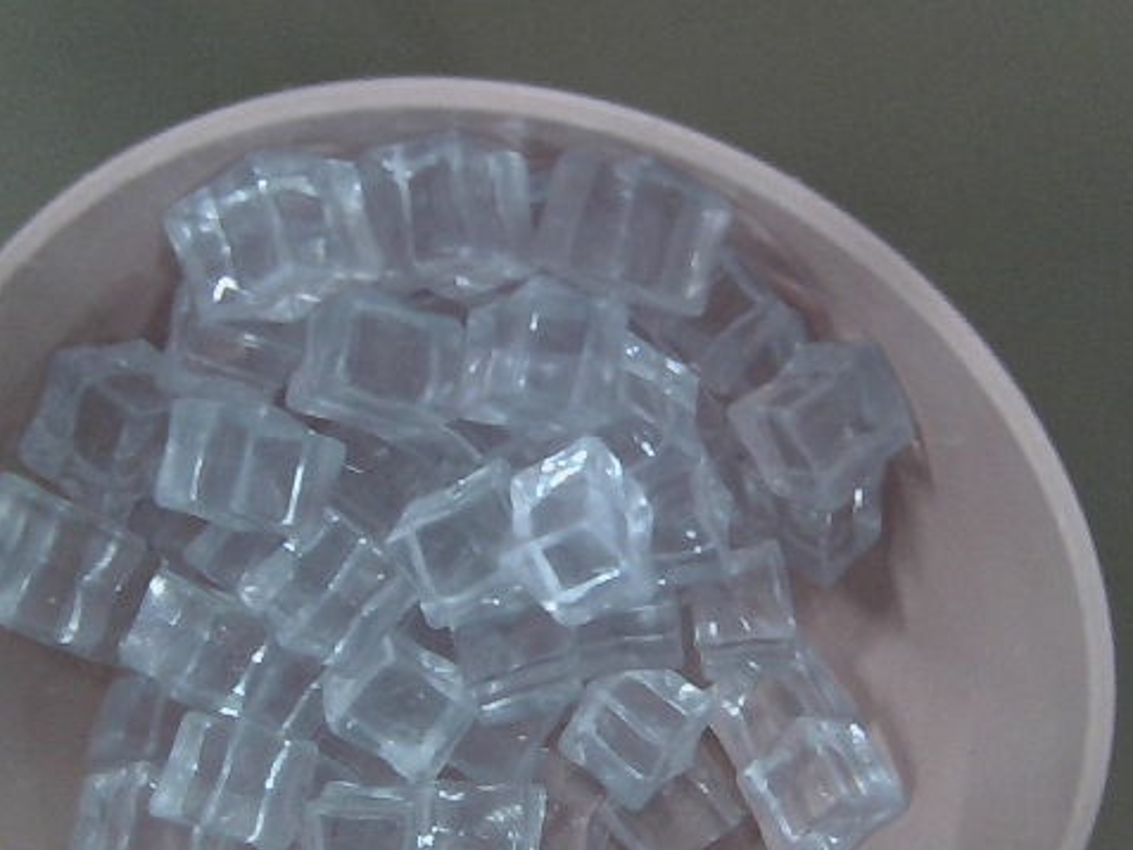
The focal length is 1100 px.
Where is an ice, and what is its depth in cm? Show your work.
Position in the image: (41, 566)
Edge pixels: (19, 633), (82, 508)
Apparent size = sqrt((82 - 19)^2 + (633 - 508)^2) = 140 px
Physical size ≈ 2.5 cm
Distance = focal length * physical size / apparent size = 1100 * 2.5 / 140 = 19.6 cm
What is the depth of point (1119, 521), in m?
0.248
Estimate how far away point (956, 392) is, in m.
0.162
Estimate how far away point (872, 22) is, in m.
0.215
